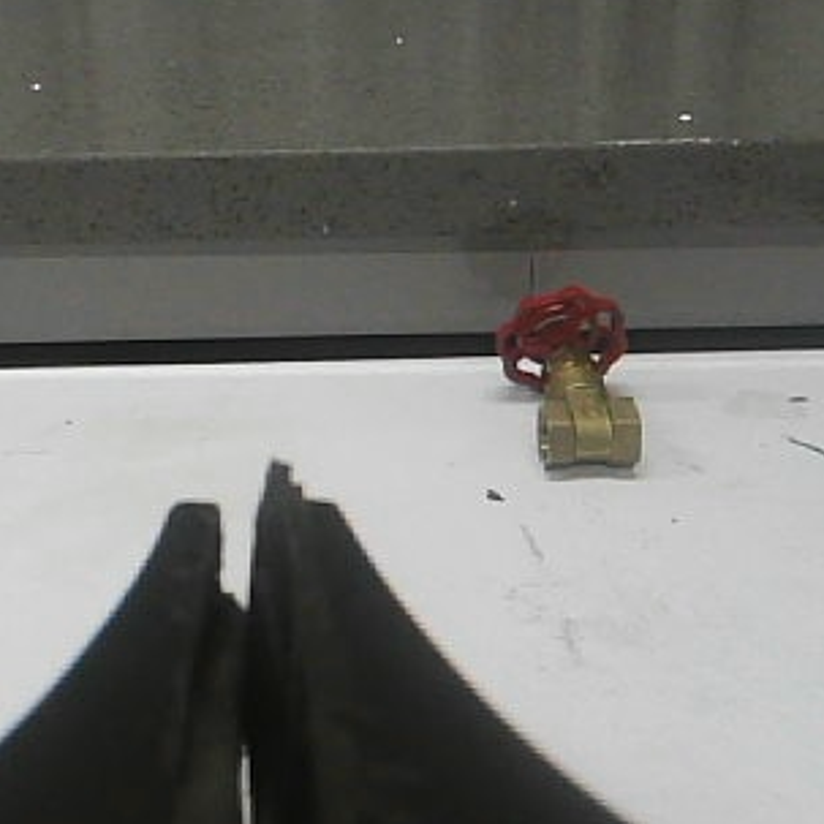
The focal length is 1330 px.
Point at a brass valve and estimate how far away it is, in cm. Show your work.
Location: (588, 422)
Edges: (542, 406), (634, 406)
Span in pixels = 634 - 542 = 92 px
Real span ≈ 3.3 cm
Distance from the camera = focal length × real span / span in pixels = 1330 × 3.3 / 92 = 47.7 cm
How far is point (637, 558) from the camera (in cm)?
44.2
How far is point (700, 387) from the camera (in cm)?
54.7
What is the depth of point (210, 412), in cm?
54.3
